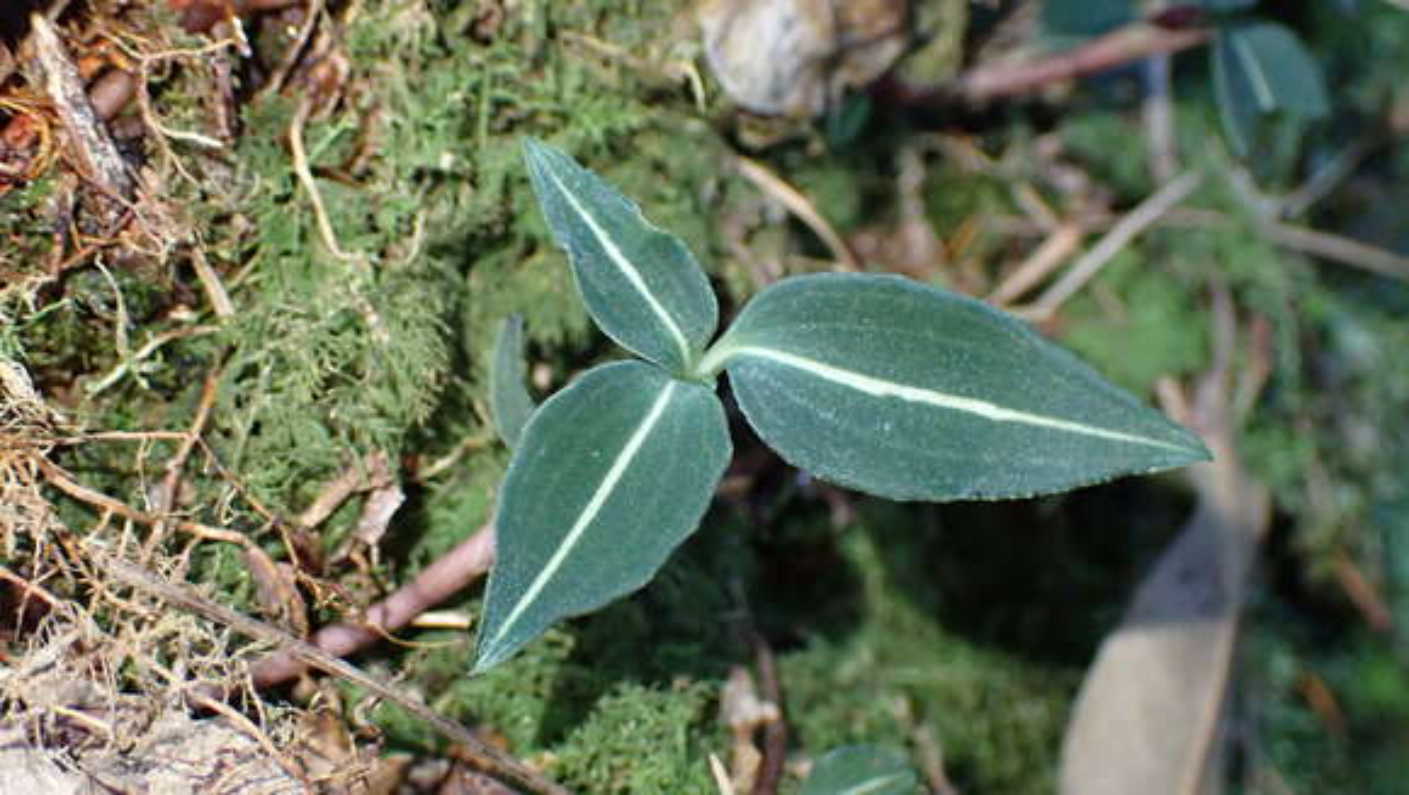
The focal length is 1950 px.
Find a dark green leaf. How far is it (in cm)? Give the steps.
Pixel: (931, 392)
Edges: (717, 348), (1203, 455)
Size in the image = sqrt((1203 - 717)**2 + (455 - 348)**2) = 498 px
Real size ~ 3.5 cm
Depth = focal length * real size / size in the image = 1950 * 3.5 / 498 = 13.7 cm
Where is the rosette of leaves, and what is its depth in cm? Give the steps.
Pixel: (788, 382)
Edges: (504, 426), (1189, 433)
Size in the image = sqrt((1189 - 504)**2 + (433 - 426)**2) = 685 px
Real size ~ 4.8 cm
Depth = focal length * real size / size in the image = 1950 * 4.8 / 685 = 13.7 cm
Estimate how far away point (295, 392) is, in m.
0.15
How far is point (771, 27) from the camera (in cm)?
16.7
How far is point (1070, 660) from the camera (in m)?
0.20
